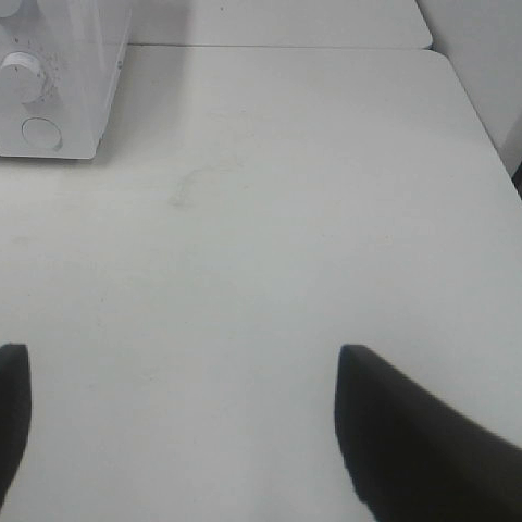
Operator: Give your best guess for how wide the round button at (x=40, y=133) is.
Robot: about 35 millimeters
Operator: What's the camera depth reading for the round button at (x=40, y=133)?
Robot: about 509 millimeters
